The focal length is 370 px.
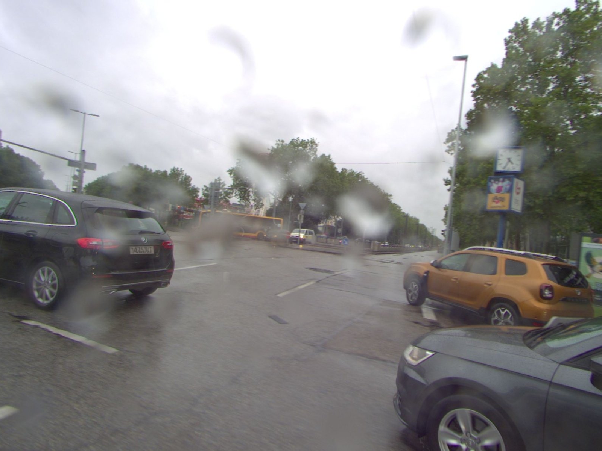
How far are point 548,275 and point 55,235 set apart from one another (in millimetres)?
7681

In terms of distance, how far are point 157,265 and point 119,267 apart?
22.7 inches

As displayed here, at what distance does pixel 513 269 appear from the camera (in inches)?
273

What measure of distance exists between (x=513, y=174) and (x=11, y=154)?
9138 centimetres

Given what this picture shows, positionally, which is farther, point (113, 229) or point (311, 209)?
point (311, 209)

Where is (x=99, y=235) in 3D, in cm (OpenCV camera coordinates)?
(-252, 12, 480)

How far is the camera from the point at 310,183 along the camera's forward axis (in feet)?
194

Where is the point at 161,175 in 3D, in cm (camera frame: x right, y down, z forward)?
(-2148, -745, 5925)

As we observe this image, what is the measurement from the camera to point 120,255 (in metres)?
4.97

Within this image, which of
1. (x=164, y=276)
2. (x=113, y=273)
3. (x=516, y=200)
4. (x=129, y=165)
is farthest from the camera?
(x=129, y=165)

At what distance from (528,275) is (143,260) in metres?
7.23

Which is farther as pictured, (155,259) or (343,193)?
(343,193)

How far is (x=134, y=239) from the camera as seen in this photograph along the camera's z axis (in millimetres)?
5120

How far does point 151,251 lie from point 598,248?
13959mm

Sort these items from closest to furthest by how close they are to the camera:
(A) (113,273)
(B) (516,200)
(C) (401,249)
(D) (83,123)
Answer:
(A) (113,273) → (B) (516,200) → (D) (83,123) → (C) (401,249)

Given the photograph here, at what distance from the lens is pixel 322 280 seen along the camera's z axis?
36.9 feet

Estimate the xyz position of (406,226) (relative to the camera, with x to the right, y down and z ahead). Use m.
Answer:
(19.48, 0.25, 67.19)

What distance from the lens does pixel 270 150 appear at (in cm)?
6245

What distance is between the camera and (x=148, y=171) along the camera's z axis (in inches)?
2274

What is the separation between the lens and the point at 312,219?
75082 millimetres

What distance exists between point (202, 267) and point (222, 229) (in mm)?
38454

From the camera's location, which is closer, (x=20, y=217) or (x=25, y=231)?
(x=25, y=231)

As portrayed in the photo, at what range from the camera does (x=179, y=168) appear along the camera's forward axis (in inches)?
2616
